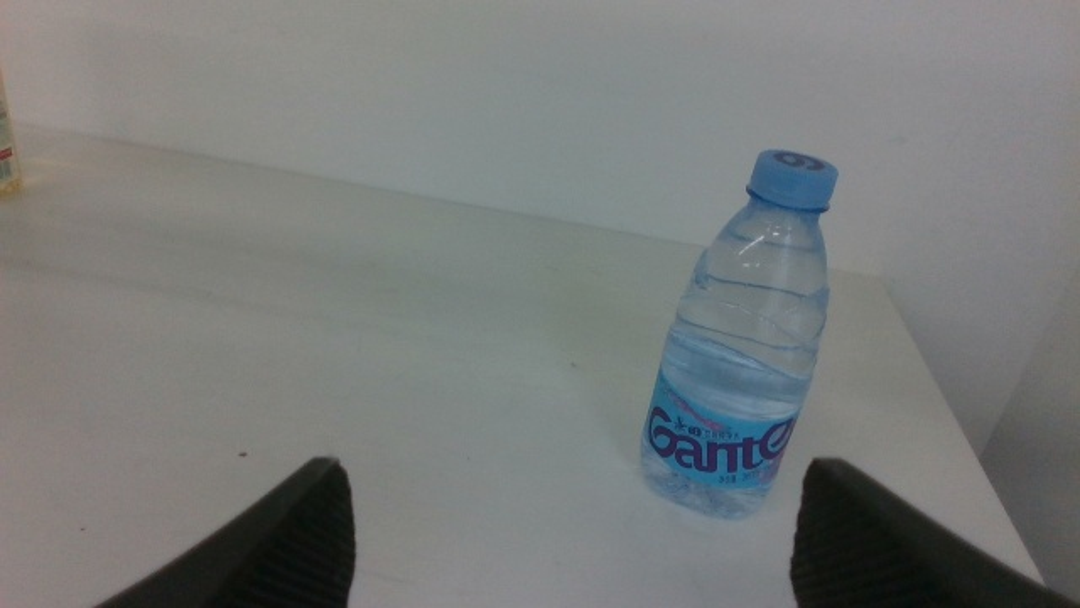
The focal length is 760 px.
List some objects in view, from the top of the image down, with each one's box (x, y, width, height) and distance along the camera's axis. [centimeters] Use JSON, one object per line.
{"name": "yellow bottle", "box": [0, 73, 22, 123], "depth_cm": 54.6}
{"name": "clear plastic water bottle", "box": [641, 150, 196, 368], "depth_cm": 31.7}

